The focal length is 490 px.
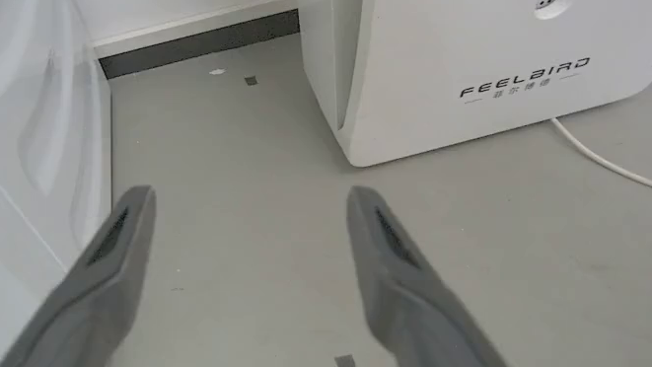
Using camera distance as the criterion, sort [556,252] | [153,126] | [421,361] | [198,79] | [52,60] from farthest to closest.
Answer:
[198,79] → [153,126] → [556,252] → [52,60] → [421,361]

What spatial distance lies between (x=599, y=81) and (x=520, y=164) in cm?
12.4

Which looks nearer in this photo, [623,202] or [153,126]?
[623,202]

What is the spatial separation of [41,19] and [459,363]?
1.823 ft

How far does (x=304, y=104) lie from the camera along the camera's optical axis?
69.5cm

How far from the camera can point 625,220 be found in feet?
1.81

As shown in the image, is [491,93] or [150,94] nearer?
[491,93]

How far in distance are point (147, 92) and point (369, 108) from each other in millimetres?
408

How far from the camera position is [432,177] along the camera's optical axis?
1.962ft

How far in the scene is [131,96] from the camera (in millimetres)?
741

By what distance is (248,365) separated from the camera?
1.502 ft

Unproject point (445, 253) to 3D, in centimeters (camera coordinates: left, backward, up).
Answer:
(-12.1, -53.5, -7.2)

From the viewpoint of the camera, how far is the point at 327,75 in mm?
553

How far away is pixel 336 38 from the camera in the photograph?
49.0 centimetres

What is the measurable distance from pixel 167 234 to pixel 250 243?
0.336ft

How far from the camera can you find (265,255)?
0.54 m

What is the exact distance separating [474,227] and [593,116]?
0.23 meters

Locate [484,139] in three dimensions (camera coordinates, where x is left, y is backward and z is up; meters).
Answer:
(-0.190, -0.632, 0.055)

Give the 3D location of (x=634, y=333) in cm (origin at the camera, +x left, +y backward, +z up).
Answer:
(-27.0, -47.6, -13.3)

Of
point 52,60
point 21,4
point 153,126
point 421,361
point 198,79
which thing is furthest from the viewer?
point 198,79

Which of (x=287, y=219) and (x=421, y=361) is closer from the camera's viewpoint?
(x=421, y=361)

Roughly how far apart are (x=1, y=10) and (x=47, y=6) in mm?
164

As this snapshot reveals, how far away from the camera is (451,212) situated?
566mm
